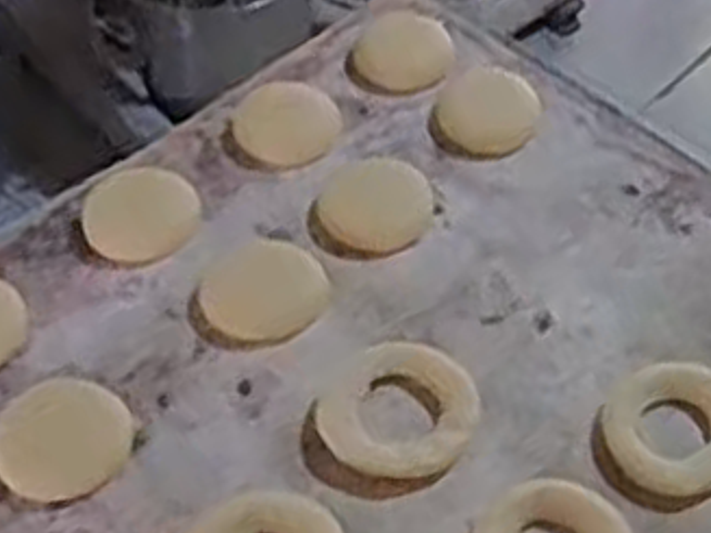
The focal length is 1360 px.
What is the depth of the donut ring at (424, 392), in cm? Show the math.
Endpoints: (310, 414), (480, 414)
Real size ≈ 8.3 cm
Size in pixels = 480 − 310 = 170 px
Depth = focal length × real size ÷ size in pixels = 1360 × 8.3 ÷ 170 = 66.4 cm
